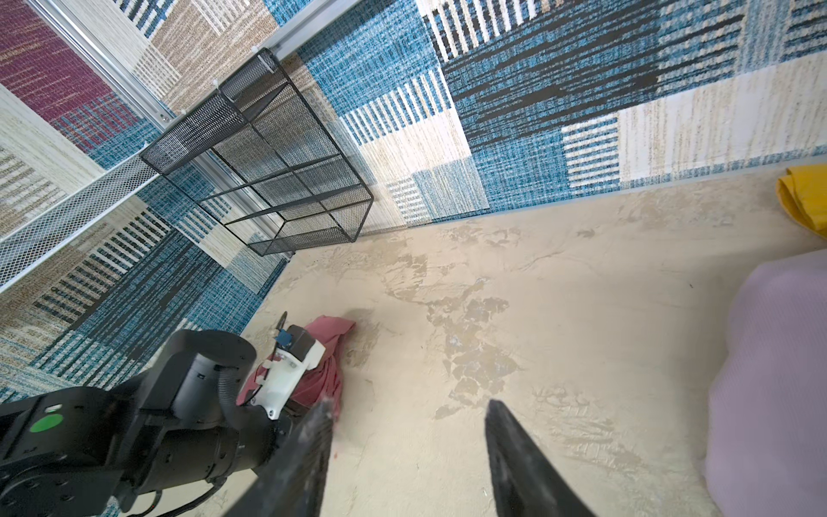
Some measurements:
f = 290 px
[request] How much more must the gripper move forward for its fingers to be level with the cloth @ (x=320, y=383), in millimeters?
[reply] 249 millimetres
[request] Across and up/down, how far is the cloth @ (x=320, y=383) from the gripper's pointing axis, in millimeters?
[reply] 130 millimetres left / 270 millimetres down
